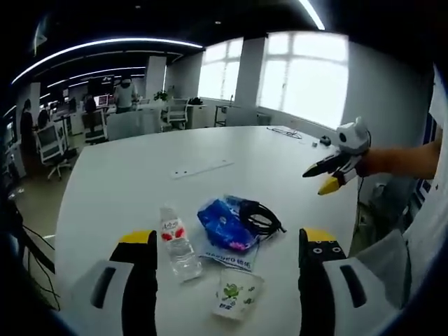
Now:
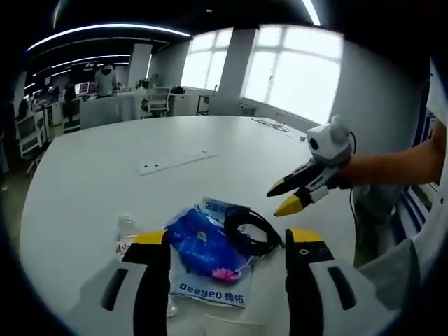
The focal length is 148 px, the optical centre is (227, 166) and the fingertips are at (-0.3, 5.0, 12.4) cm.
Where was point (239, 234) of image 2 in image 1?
[250, 220]
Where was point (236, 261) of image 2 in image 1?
[246, 237]
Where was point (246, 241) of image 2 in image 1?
[255, 225]
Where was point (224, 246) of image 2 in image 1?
[238, 227]
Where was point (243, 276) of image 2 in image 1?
[251, 249]
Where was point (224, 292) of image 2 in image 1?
[236, 259]
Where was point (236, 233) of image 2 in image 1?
[248, 219]
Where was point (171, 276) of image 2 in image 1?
[199, 247]
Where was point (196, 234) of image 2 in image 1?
[219, 218]
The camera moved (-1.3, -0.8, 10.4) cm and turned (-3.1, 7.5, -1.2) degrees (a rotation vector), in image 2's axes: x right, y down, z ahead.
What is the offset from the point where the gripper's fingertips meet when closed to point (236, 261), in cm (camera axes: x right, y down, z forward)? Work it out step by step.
Same point in image 1: (246, 237)
Lens distortion: too large to triangulate
Estimated depth ≈ 18.7 cm
Right of the camera ≈ 1.3 cm
Down from the camera ≈ 14.2 cm
Offset = (right, down, depth) - fingertips = (1.3, 14.2, 18.7) - (-0.3, 5.0, 12.4) = (1.6, 9.2, 6.3) cm
Would closing now pinch that exact spot? no
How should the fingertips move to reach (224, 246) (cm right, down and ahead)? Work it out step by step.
Same point in image 1: (238, 227)
Lens distortion: too large to triangulate
Estimated depth ≈ 20.0 cm
Right of the camera ≈ -0.5 cm
Down from the camera ≈ 12.2 cm
Offset = (right, down, depth) - fingertips = (-0.5, 12.2, 20.0) - (-0.3, 5.0, 12.4) = (-0.2, 7.2, 7.6) cm
Would closing now pinch that exact spot? no
